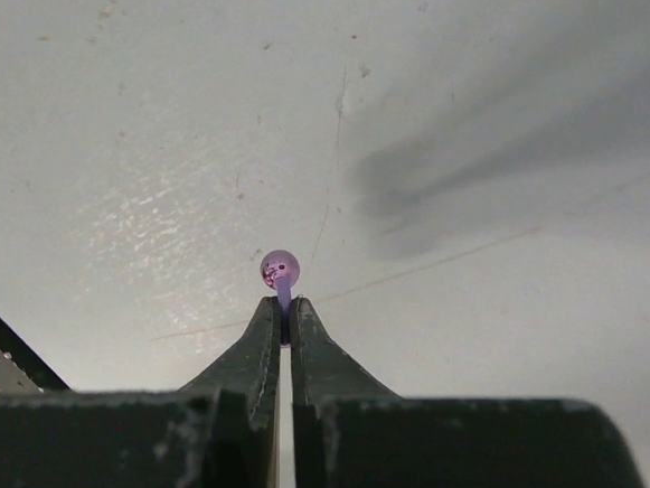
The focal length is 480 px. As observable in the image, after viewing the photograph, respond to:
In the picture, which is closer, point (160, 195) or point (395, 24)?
point (395, 24)

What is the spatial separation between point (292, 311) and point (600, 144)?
97mm

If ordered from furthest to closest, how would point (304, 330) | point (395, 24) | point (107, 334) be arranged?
point (107, 334) → point (395, 24) → point (304, 330)

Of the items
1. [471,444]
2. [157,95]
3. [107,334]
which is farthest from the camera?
[107,334]

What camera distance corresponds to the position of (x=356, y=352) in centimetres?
21.1

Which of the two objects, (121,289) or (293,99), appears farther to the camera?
(121,289)

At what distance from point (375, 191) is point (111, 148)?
0.335 ft

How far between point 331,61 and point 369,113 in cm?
1.9

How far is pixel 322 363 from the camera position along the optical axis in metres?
0.09

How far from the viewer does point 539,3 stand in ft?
0.41

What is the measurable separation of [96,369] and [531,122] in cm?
26.0

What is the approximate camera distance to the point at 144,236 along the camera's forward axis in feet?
0.66

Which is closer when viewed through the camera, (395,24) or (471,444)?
(471,444)

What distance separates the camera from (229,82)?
0.15 metres

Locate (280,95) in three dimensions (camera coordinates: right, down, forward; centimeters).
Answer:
(-1.5, -4.7, 15.3)

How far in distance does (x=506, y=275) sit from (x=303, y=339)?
9.5 centimetres

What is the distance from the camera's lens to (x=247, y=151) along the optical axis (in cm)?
16.7

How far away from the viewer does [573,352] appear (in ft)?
0.60

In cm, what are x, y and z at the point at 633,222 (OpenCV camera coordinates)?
(9.2, -0.6, 15.0)

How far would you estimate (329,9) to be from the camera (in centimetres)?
13.5

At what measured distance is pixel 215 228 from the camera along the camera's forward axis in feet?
0.62

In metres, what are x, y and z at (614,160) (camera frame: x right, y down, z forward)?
(0.081, -0.023, 0.141)

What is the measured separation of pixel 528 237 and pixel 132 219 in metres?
0.15
